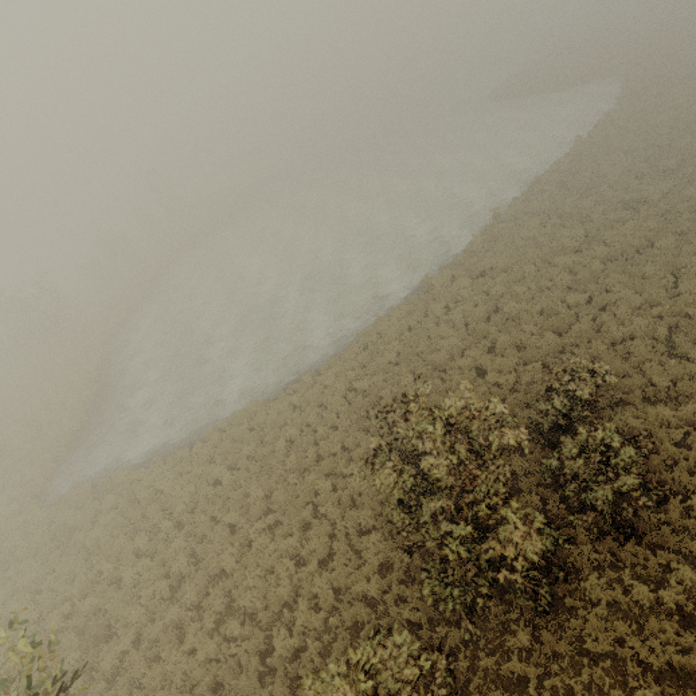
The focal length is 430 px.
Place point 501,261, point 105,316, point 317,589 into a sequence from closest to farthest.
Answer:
1. point 317,589
2. point 501,261
3. point 105,316

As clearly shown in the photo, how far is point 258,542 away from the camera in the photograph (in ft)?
44.8

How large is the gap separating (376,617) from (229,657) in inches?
154

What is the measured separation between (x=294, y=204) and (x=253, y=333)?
27.0 meters

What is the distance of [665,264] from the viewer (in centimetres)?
1594

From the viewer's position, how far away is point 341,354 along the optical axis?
20.0 metres

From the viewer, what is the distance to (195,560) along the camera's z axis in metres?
14.5

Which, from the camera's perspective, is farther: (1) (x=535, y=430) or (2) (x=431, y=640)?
(1) (x=535, y=430)

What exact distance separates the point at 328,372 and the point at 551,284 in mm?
10211

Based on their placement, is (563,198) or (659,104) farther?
(659,104)

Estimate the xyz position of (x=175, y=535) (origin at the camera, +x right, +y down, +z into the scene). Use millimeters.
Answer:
(-5934, 6395, 15492)

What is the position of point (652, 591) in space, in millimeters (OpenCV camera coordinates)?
(6343, 5037, 9134)

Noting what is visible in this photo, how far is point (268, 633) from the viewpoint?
1165 cm

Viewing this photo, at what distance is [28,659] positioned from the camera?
22.2ft

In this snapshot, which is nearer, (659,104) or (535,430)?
(535,430)

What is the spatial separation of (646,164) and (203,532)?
28.0 metres

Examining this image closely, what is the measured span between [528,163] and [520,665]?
103 feet

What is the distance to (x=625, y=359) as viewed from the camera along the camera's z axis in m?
13.8

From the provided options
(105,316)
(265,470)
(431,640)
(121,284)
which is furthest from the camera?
(121,284)

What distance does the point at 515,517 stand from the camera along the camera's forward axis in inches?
344
